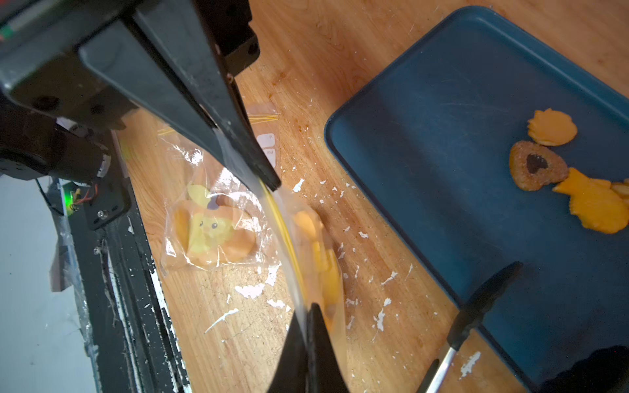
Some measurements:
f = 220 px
You're trying to reach the blue tray at pixel (422, 135). Move left or right?
=> right
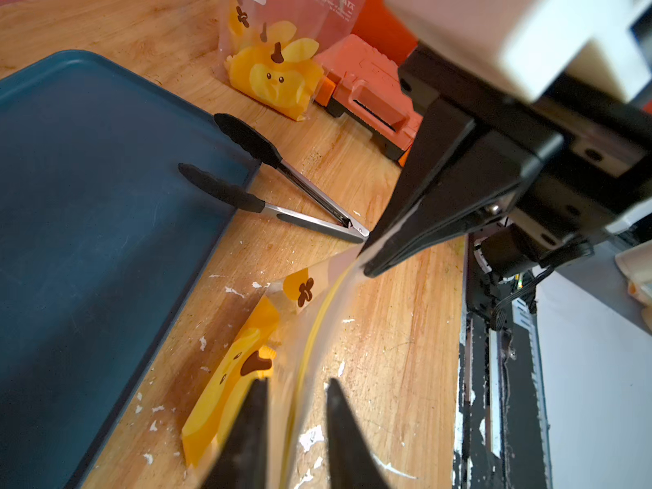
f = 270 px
You're trying to reach the blue tray at pixel (61, 235). Move left or right?
=> left
